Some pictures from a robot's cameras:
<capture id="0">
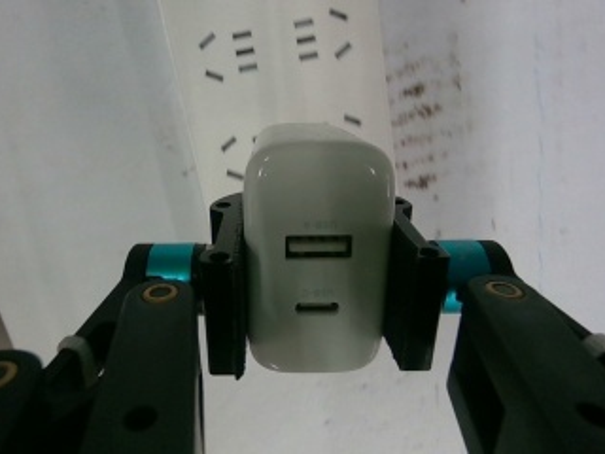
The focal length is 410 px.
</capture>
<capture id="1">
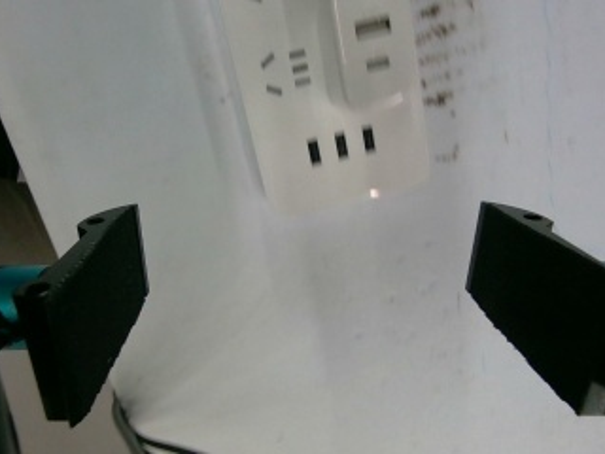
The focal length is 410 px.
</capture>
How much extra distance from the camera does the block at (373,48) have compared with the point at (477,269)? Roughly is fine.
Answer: 8 cm farther.
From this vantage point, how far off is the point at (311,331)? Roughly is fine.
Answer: The depth is 27 cm.
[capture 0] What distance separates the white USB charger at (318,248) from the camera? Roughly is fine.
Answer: About 9 cm.
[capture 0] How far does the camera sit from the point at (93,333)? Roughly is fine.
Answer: The depth is 7 cm.
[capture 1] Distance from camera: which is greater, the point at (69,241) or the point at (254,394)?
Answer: The point at (254,394).
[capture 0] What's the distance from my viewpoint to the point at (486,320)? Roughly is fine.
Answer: Close to 7 cm.
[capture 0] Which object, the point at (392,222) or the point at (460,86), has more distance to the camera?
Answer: The point at (460,86) is more distant.
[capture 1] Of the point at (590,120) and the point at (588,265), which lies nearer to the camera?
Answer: The point at (588,265).
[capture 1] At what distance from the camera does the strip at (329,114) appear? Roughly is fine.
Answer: 20 cm.
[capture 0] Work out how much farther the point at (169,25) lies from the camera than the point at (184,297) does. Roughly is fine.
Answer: Something like 9 cm.
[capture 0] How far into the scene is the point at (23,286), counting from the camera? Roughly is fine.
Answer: Depth: 21 cm.
